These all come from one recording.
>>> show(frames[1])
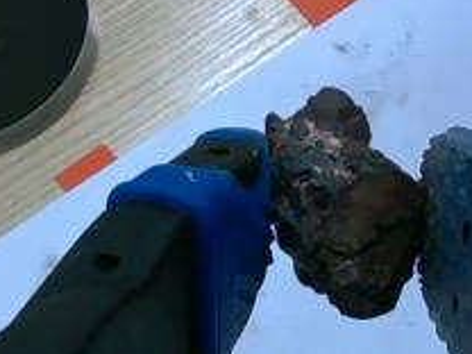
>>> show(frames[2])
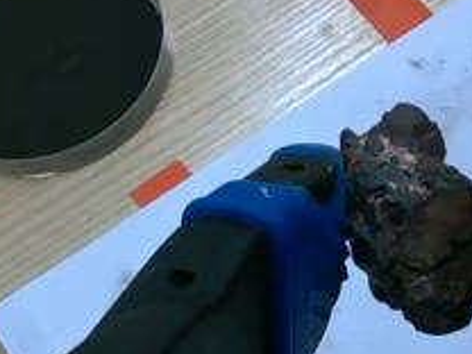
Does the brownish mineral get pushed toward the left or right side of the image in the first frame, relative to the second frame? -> left
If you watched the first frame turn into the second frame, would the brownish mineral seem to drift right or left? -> right
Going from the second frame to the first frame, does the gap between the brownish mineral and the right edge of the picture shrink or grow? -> grow
